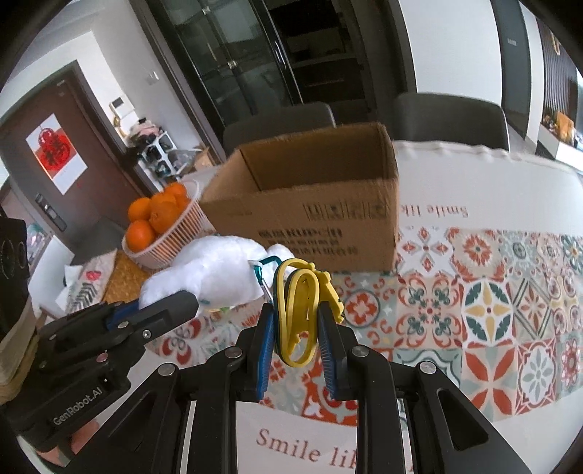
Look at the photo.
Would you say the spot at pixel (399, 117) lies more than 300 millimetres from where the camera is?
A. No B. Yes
B
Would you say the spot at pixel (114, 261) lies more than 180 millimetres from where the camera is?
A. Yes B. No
A
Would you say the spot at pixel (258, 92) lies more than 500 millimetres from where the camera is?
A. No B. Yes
B
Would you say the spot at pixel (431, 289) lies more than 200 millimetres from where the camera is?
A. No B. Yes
B
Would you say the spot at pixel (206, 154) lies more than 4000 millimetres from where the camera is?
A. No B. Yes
A
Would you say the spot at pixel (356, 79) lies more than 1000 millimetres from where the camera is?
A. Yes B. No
A
